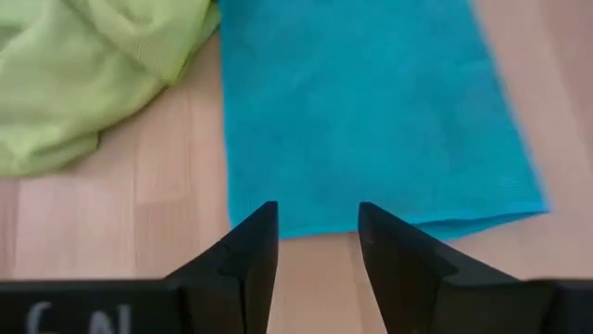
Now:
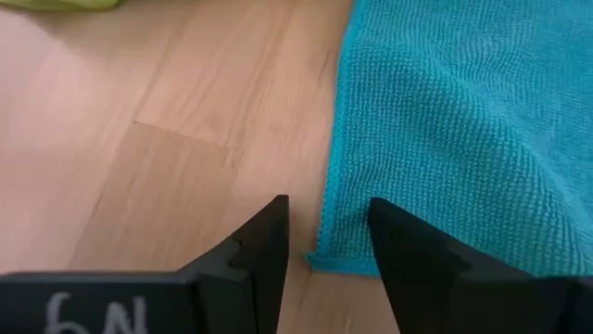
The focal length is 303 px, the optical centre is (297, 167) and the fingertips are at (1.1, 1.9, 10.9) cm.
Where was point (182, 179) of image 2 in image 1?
[172, 226]
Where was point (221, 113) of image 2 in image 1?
[177, 180]
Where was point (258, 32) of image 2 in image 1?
[178, 127]
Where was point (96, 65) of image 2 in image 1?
[102, 182]
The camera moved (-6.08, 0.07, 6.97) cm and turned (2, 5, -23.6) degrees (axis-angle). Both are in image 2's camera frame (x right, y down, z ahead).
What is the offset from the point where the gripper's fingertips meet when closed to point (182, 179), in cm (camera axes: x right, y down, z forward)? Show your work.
Same point in image 1: (172, 226)
Lens distortion: small
With the camera's turn undone = (172, 226) rotated by (-2, -5, 23.6) degrees = (124, 176)
Shift in x = 124 - 182 = -58 px
Pixels from centre = 124 - 297 = -173 px
Depth = (focal length · move right - pixels from centre · move ahead) / shift = (303 · (-6.08) - (-173) · 6.97) / (-58) = (-1842.24 - (-1205.81)) / (-58) = -636.43 / (-58) = 11.0 cm
Right of the camera = (x - centre x) · depth / focal length = (182 - 297) · 11.0 / 303 = -4.2 cm
Down from the camera = (y - centre y) · depth / focal length = (179 - 167) · 11.0 / 303 = 0.4 cm
From the fingertips = (right, down, depth) - fingertips = (-4.2, 0.4, 11.0) - (1.1, 1.9, 10.9) = (-5.3, -1.5, 0.1) cm
Between the fingers? no
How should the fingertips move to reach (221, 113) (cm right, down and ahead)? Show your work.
Same point in image 1: (177, 180)
Lens distortion: small
With the camera's turn undone = (177, 180) rotated by (-2, -5, 23.6) degrees = (149, 134)
Shift in x = 149 - 221 = -72 px
Pixels from centre = 149 - 297 = -148 px
Depth = (focal length · move right - pixels from centre · move ahead) / shift = (303 · (-6.08) - (-148) · 6.97) / (-72) = (-1842.24 - (-1031.56)) / (-72) = -810.68 / (-72) = 11.3 cm
Right of the camera = (x - centre x) · depth / focal length = (221 - 297) · 11.3 / 303 = -2.8 cm
Down from the camera = (y - centre y) · depth / focal length = (113 - 167) · 11.3 / 303 = -2.0 cm
From the fingertips = (right, down, depth) - fingertips = (-2.8, -2.0, 11.3) - (1.1, 1.9, 10.9) = (-3.9, -3.9, 0.4) cm
Between the fingers? no
